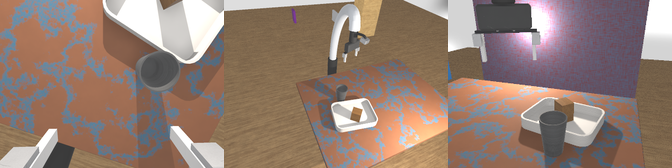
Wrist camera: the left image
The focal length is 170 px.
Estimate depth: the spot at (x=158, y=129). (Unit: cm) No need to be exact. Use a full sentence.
From the viewpoint of this photo, the spot at (x=158, y=129) is 46 centimetres away.

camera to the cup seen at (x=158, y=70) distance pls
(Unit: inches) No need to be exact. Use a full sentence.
Seen from the camera, the cup seen at (x=158, y=70) lies at a depth of 16 inches.

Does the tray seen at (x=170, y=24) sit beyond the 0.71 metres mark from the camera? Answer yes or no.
No.

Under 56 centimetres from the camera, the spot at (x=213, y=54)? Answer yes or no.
Yes.

